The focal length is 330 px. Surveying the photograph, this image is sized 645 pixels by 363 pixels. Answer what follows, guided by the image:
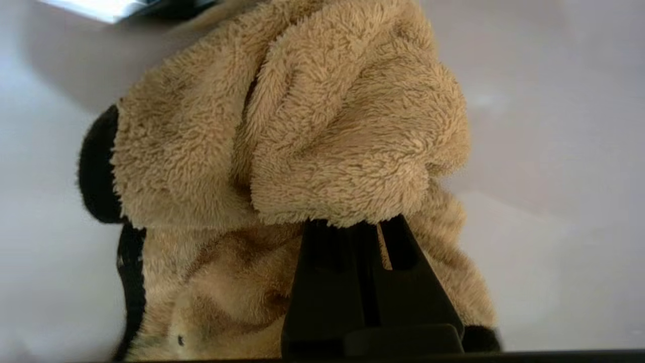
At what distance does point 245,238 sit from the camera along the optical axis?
121 mm

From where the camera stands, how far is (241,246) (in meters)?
0.120

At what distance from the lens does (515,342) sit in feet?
0.652
